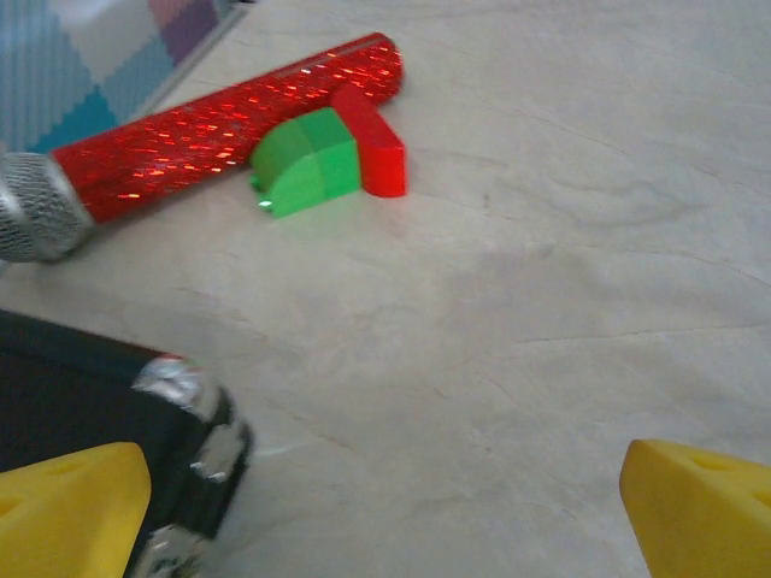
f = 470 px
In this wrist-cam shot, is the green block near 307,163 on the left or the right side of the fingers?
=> Left
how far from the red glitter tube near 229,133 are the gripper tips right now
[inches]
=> 7.8 in
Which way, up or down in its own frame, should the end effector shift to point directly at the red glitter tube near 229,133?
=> Up
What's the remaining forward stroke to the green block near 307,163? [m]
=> 0.161 m
